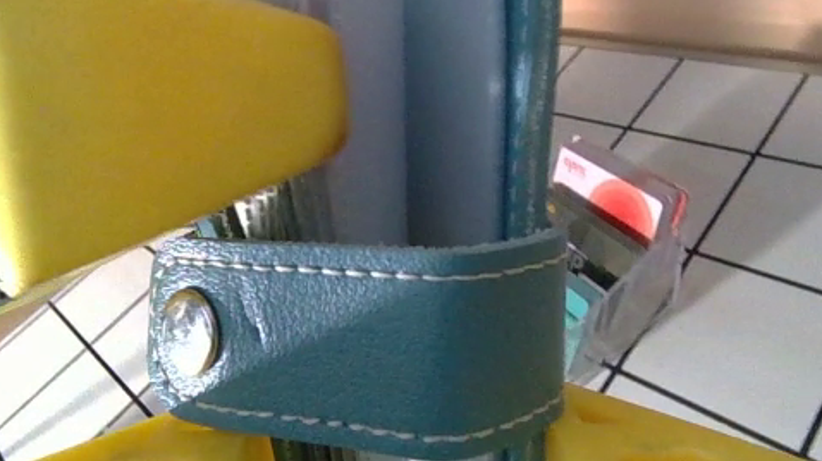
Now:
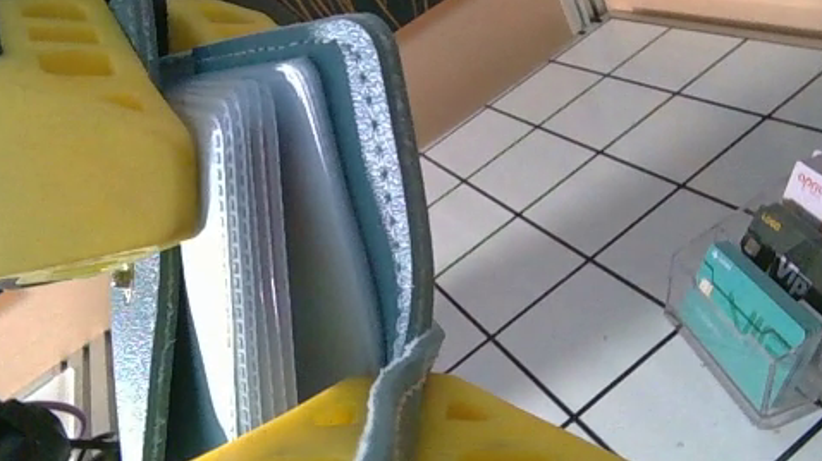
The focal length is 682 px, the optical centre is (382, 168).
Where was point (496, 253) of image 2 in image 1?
hidden
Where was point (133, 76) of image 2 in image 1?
moved
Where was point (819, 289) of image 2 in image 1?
[593, 262]
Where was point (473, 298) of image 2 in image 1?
hidden
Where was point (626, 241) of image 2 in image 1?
hidden
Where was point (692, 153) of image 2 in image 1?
hidden
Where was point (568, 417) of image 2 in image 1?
hidden
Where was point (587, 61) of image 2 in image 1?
hidden
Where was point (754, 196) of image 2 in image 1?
hidden
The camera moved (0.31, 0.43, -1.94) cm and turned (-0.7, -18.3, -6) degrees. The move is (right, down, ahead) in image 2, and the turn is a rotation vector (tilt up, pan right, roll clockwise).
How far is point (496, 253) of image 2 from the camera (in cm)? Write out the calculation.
Match in image 1: hidden, so can't triangulate
Depth: about 59.2 cm
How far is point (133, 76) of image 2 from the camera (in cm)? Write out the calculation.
Match in image 1: it moved, so can't triangulate
Depth: about 10.5 cm
